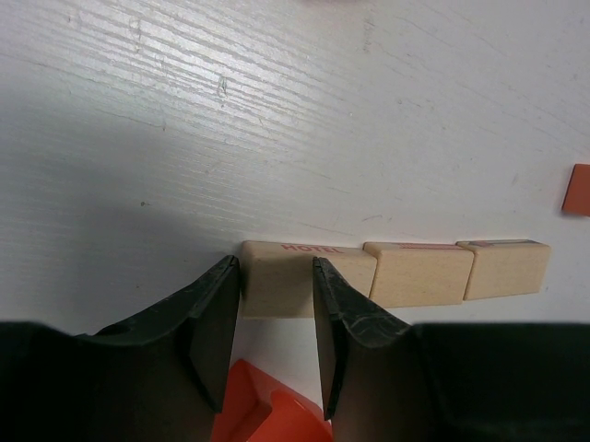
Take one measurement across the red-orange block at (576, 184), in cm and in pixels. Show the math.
Physical size ≈ 2.9 cm
Endpoints: (576, 165), (576, 214)
Size in the image = 214 − 165 = 49 px
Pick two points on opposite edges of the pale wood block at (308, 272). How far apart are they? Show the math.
Physical size ≈ 3.1 cm
Endpoints: (308, 245), (308, 317)
Size in the image = 317 − 245 = 72 px
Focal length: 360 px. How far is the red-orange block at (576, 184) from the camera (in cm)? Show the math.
Distance = focal length × physical size ÷ size in the image = 360 × 2.9 ÷ 49 = 21.3 cm
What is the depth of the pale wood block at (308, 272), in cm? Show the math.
Distance = focal length × physical size ÷ size in the image = 360 × 3.1 ÷ 72 = 15.5 cm
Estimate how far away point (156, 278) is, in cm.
14.3
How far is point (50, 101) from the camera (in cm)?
11.6
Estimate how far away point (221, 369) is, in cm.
11.3
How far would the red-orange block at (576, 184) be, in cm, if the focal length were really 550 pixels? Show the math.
Distance = focal length × physical size ÷ size in the image = 550 × 2.9 ÷ 49 = 32.6 cm
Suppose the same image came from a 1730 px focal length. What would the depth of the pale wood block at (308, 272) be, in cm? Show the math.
Distance = focal length × physical size ÷ size in the image = 1730 × 3.1 ÷ 72 = 74.5 cm
